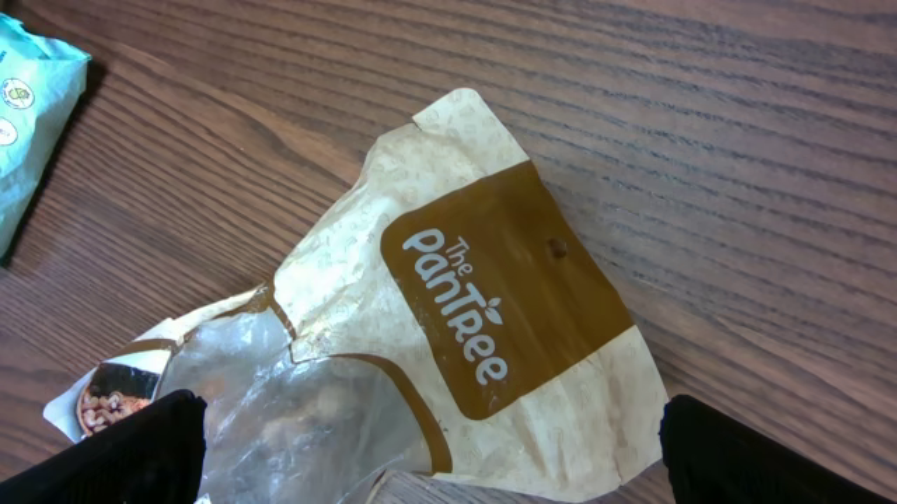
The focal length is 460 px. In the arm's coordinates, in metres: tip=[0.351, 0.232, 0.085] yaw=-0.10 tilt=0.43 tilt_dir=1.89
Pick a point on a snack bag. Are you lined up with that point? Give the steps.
Snack bag: pixel (430, 352)
Spot straight below the gripper: (469, 362)
Offset right in the picture ≈ -0.011 m
Offset up in the picture ≈ 0.003 m
Picture right, in the arm's axes = (cos(yaw), sin(yaw)) = (cos(-0.10), sin(-0.10)) = (0.995, -0.100)
Picture up, in the arm's axes = (-sin(yaw), cos(yaw)) = (0.100, 0.995)
Move = offset right * picture right + offset up * picture up = -0.011 * (0.995, -0.100) + 0.003 * (0.100, 0.995) = (-0.011, 0.004) m
Goal = tip + move = (0.351, 0.232) + (-0.011, 0.004) = (0.340, 0.236) m
Length of the move = sqrt((-0.011)^2 + 0.004^2) = 0.012 m
Lined up (within 0.02 m)? 0.012 < 0.02, so yes
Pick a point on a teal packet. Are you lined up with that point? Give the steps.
Teal packet: pixel (42, 63)
Spot straight below the gripper: (469, 362)
Offset right in the picture ≈ -0.192 m
Offset up in the picture ≈ 0.111 m
Picture right, in the arm's axes = (cos(yaw), sin(yaw)) = (cos(-0.10), sin(-0.10)) = (0.995, -0.100)
Picture up, in the arm's axes = (-sin(yaw), cos(yaw)) = (0.100, 0.995)
Move = offset right * picture right + offset up * picture up = -0.192 * (0.995, -0.100) + 0.111 * (0.100, 0.995) = (-0.180, 0.130) m
Goal = tip + move = (0.351, 0.232) + (-0.180, 0.130) = (0.171, 0.362) m
Length of the move = sqrt((-0.180)^2 + 0.130^2) = 0.222 m
Lined up (within 0.02 m)? 0.222 >= 0.02, so no
